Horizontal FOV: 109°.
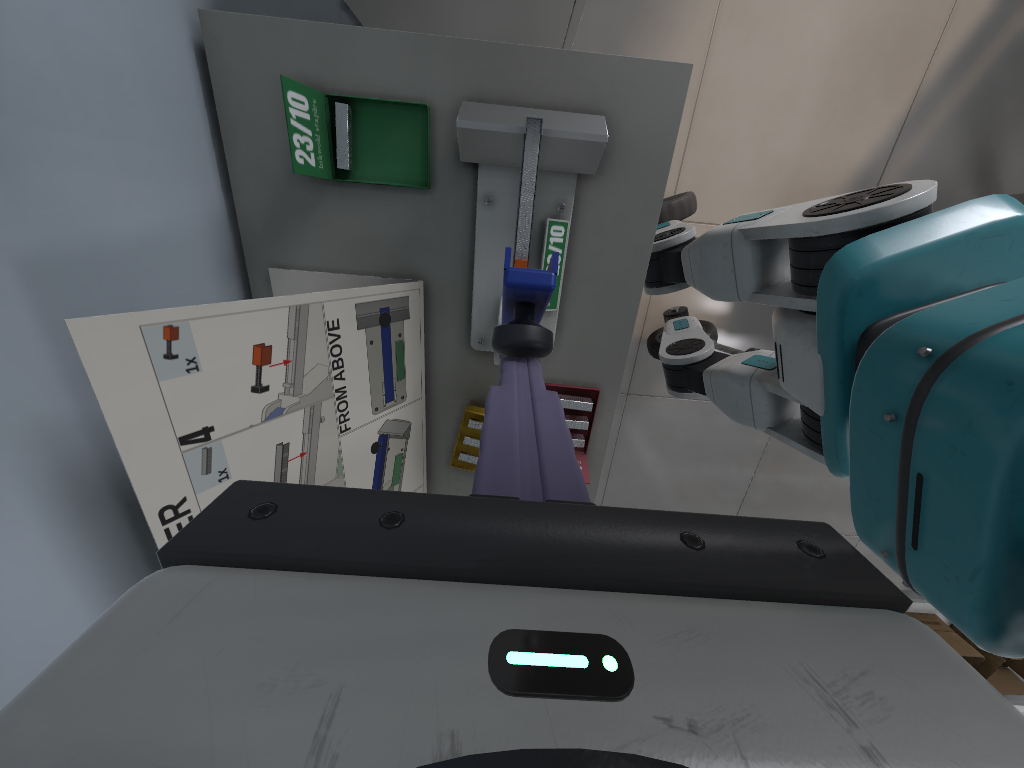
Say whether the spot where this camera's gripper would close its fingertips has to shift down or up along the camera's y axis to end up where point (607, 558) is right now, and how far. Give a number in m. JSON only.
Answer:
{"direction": "down", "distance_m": 0.036}

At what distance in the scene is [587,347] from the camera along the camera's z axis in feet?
1.625

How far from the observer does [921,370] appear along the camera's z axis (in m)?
0.264

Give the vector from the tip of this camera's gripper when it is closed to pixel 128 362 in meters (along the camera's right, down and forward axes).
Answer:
(-0.259, -0.010, 0.034)

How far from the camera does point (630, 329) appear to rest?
48.5 cm

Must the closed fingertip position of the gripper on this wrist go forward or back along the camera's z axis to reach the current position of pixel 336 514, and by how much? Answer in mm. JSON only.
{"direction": "back", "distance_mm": 139}

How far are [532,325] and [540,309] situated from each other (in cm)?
2.9

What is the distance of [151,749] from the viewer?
1.47 inches

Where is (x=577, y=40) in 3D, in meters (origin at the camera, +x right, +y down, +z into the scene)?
(0.174, -0.915, 0.972)

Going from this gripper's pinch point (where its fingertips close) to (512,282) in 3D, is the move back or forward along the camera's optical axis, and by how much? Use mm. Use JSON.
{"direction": "back", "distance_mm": 27}

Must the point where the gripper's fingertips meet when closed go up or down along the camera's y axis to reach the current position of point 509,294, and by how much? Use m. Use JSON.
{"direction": "up", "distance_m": 0.043}

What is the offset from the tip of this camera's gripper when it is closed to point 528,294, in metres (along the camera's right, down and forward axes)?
(0.005, -0.043, -0.017)

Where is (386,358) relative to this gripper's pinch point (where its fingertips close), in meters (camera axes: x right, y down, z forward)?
(-0.154, -0.027, 0.229)

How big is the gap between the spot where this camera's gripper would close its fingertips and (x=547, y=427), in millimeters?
81

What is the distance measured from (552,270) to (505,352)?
0.050 m

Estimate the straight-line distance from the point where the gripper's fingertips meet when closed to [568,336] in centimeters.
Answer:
29.6

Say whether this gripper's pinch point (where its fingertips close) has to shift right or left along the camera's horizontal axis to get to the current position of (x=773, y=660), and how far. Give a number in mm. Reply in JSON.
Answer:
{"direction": "right", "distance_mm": 33}

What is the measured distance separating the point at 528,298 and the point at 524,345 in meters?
0.027

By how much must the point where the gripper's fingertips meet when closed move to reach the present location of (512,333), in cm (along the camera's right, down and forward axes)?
(-0.4, -2.2, -1.8)

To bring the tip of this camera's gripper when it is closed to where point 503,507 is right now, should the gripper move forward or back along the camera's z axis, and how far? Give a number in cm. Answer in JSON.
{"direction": "back", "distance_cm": 13.3}
